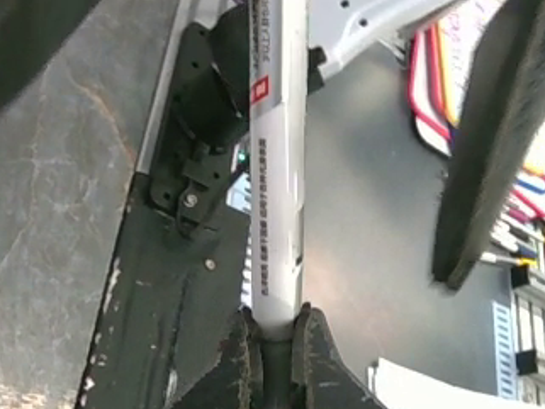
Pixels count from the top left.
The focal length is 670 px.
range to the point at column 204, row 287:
533 mm
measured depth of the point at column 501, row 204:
107 mm
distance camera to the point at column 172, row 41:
614 mm
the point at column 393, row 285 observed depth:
682 mm
